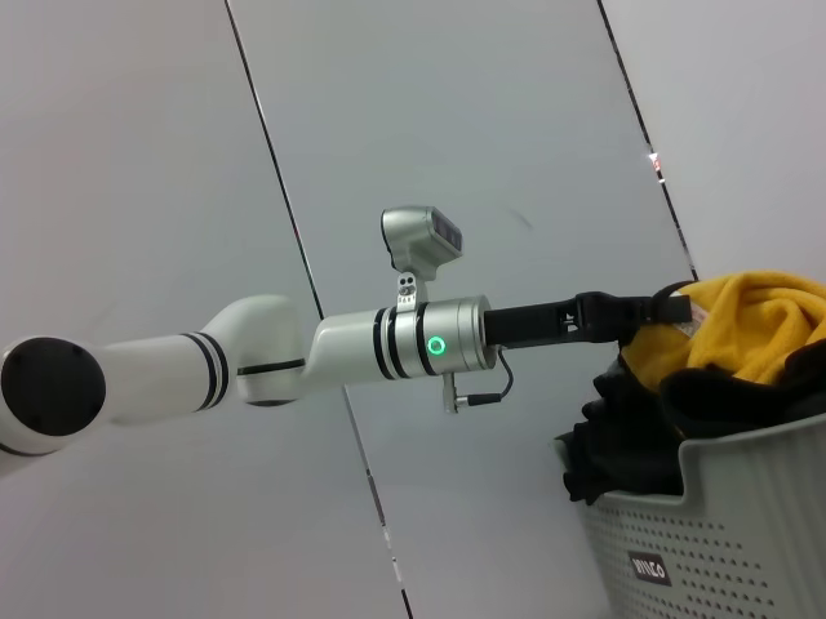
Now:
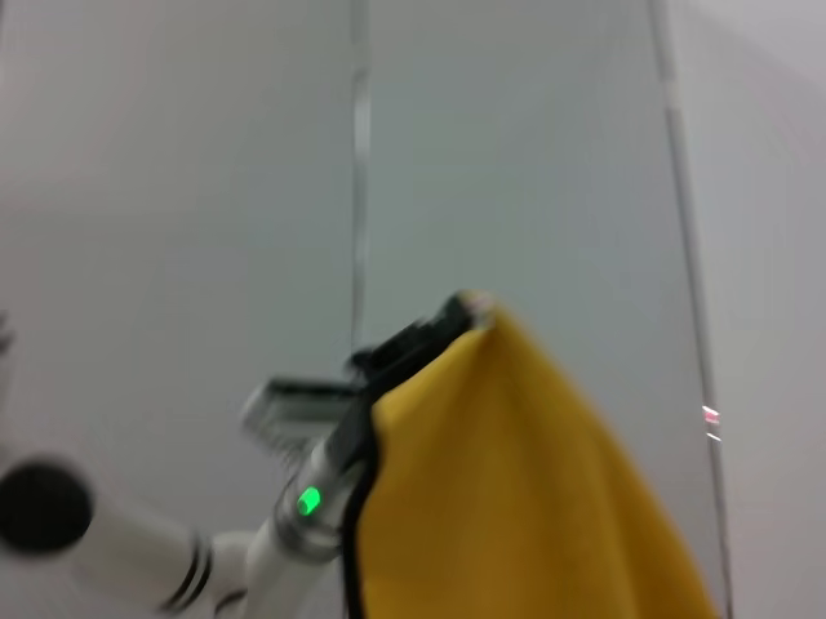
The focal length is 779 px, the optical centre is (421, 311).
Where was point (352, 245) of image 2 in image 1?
[232, 84]
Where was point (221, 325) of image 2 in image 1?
[131, 209]
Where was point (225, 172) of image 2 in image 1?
[69, 49]
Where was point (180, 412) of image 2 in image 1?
[125, 306]
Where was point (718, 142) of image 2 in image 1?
out of view
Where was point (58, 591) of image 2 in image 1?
[79, 504]
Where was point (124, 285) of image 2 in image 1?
[16, 201]
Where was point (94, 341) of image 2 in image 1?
[11, 266]
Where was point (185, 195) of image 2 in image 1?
[38, 88]
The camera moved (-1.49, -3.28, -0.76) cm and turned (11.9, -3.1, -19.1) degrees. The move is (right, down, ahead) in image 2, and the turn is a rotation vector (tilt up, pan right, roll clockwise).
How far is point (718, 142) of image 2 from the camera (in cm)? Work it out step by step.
Match in image 1: out of view, so can't triangulate
Depth by eye ≈ 87.5 cm
